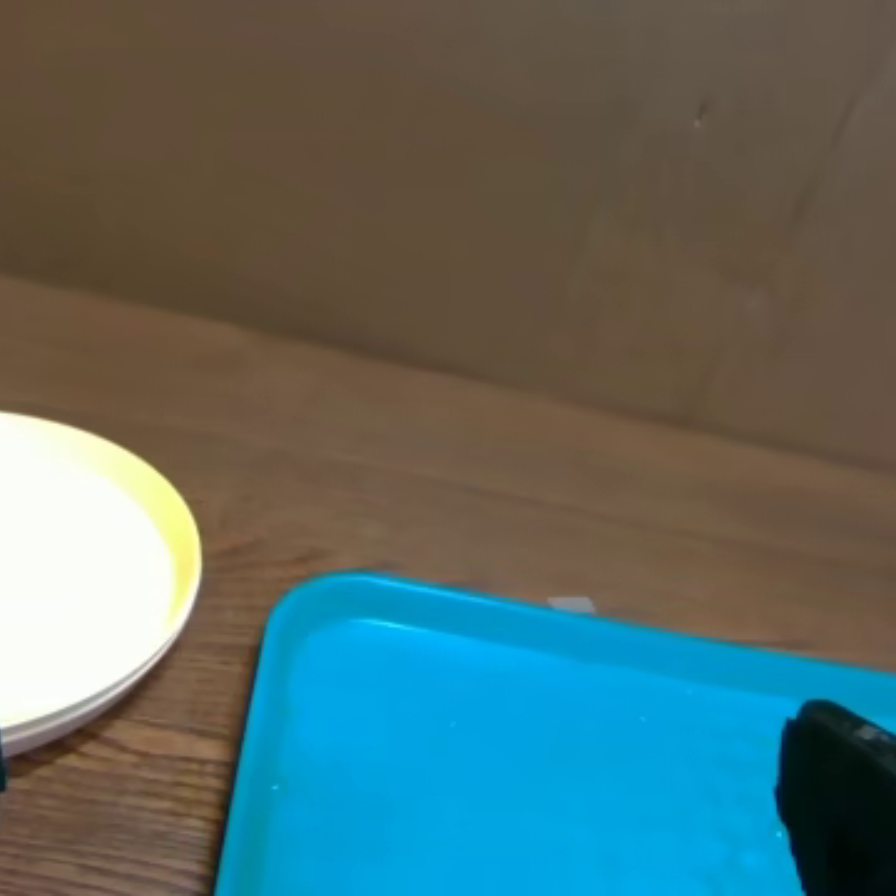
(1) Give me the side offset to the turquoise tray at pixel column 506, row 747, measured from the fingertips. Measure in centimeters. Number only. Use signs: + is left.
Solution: -4.6
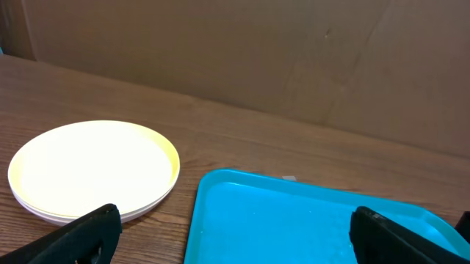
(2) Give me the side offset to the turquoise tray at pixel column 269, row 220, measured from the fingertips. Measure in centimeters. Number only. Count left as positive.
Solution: -4.6
